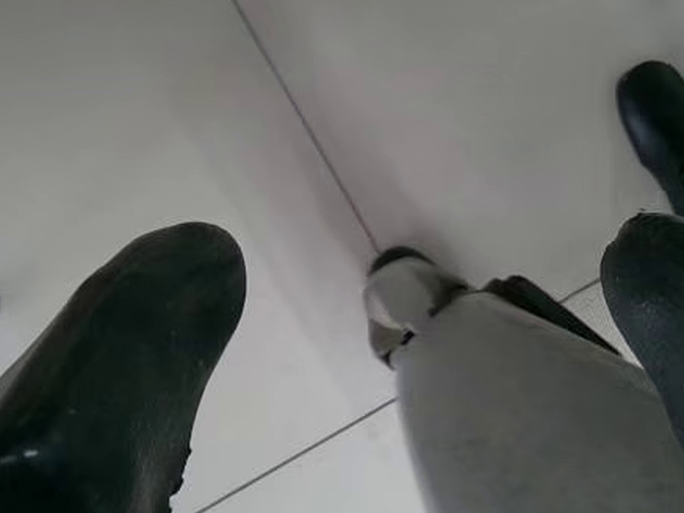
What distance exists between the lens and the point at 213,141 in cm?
60.8

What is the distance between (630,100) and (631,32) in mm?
73

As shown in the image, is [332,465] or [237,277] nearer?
[237,277]

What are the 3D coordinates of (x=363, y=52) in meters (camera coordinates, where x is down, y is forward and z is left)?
(-0.199, 0.603, -0.021)

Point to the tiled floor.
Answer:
[384, 28]

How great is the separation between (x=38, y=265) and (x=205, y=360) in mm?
594

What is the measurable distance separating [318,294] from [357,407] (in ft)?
0.387

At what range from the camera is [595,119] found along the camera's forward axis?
61.4 cm

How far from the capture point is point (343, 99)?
60.7 centimetres

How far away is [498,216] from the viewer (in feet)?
2.021

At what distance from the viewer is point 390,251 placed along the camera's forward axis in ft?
2.007

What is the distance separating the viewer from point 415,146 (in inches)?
24.02

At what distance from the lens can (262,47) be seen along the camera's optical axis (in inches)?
23.83

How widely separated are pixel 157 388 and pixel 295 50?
0.572 meters

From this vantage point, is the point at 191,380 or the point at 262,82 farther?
the point at 262,82

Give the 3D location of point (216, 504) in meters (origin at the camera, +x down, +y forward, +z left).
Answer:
(0.244, 0.642, 0.123)

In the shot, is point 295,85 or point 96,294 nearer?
point 96,294

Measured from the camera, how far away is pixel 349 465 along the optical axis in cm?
64.1
